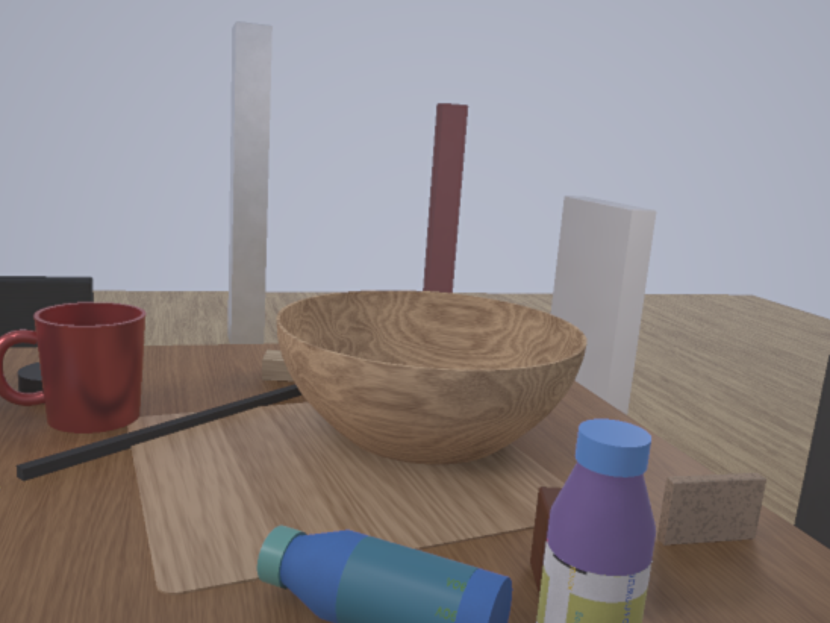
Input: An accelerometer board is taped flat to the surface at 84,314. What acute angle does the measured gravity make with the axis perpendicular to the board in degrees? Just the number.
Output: 87
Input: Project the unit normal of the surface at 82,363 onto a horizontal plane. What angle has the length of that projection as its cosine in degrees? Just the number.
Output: 4
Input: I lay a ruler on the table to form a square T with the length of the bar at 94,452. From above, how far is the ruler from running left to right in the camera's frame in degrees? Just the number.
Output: 37
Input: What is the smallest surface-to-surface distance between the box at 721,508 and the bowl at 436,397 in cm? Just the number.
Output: 10.1
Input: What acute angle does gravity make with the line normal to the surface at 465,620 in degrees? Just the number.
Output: 59
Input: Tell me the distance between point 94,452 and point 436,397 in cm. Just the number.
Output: 25.3
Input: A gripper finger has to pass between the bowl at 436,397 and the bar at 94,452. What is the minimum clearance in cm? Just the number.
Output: 4.1
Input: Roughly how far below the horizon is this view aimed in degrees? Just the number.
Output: 13
